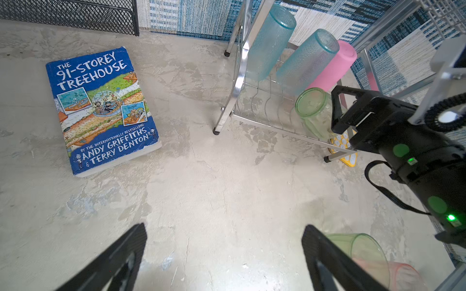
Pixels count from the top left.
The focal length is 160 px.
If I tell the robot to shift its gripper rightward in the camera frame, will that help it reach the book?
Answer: no
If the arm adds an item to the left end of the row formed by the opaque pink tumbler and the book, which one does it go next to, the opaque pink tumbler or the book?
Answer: the book
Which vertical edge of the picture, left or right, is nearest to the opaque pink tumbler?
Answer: right
